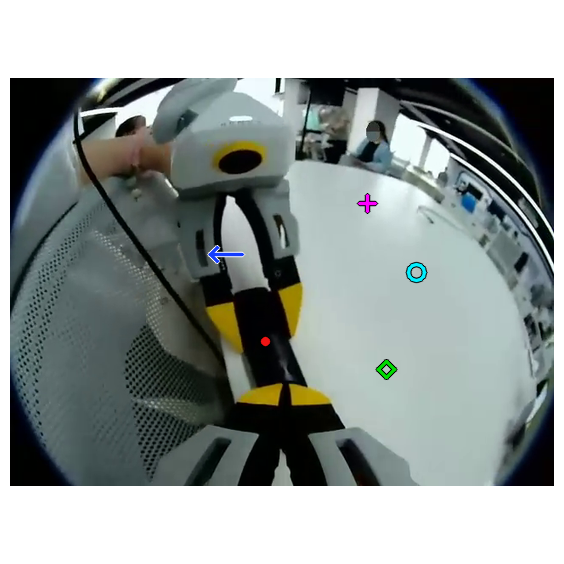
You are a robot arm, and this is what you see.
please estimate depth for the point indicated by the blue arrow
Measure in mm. 116 mm
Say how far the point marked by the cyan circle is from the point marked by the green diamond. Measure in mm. 186 mm
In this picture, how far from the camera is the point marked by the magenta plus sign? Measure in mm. 371 mm
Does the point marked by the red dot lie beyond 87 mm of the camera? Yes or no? yes
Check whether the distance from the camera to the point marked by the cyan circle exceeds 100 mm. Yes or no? yes
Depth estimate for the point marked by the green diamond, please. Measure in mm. 146 mm
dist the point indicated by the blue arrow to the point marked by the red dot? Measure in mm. 80 mm
